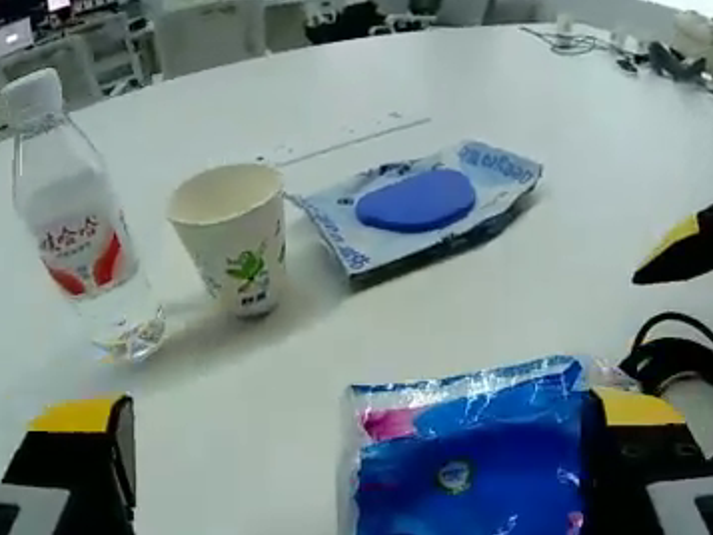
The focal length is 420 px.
The depth at point (x=226, y=504) is 17.2 cm.
The camera is separated from point (x=450, y=162) by 40.3 cm.
In the real scene, point (x=86, y=12) and point (x=404, y=178) are separated by 654.0 cm, point to point.
